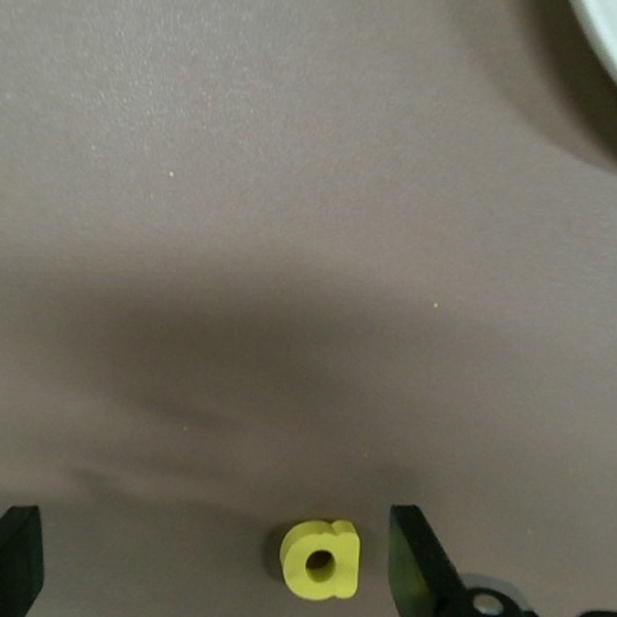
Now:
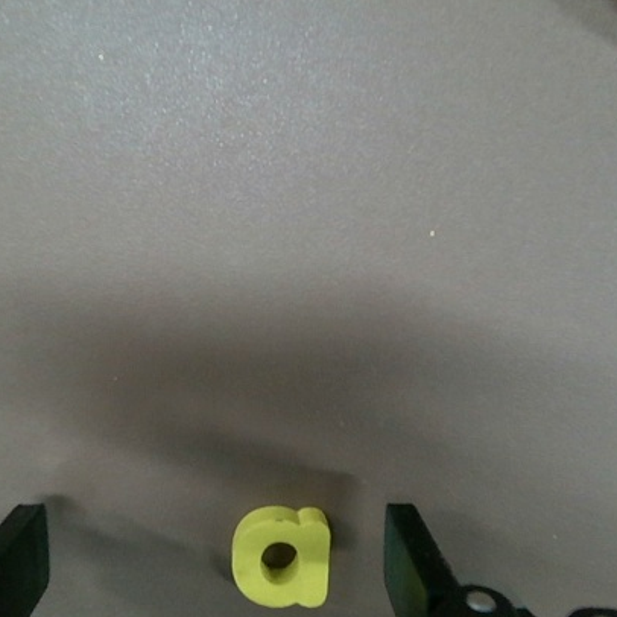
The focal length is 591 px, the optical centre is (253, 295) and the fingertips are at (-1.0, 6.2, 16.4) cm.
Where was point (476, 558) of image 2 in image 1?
[483, 560]
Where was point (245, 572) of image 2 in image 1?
[293, 574]
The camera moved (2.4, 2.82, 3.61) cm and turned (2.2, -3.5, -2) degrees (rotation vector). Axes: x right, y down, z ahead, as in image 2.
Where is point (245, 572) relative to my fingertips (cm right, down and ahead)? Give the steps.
Same point in image 1: (293, 574)
Lens distortion: small
Without the rotation = (293, 574) rotated by (-2.2, 3.5, 2) degrees = (320, 606)
Shift in x = 320 - 245 = 75 px
Pixels from centre = 320 - 253 = 67 px
Depth = (focal length × move right - pixels from centre × move ahead) / shift = (591 × 2.4 - 67 × 3.61) / 75 = (1418.4 - 241.87) / 75 = 1176.53 / 75 = 15.7 cm
Right of the camera = (x - centre x) × depth / focal length = (245 - 253) × 15.7 / 591 = -0.2 cm
Down from the camera = (y - centre y) × depth / focal length = (572 - 295) × 15.7 / 591 = 7.4 cm
Offset = (right, down, depth) - fingertips = (-0.2, 7.4, 15.7) - (-1.0, 6.2, 16.4) = (0.8, 1.2, -0.7) cm
Between the fingers? maybe
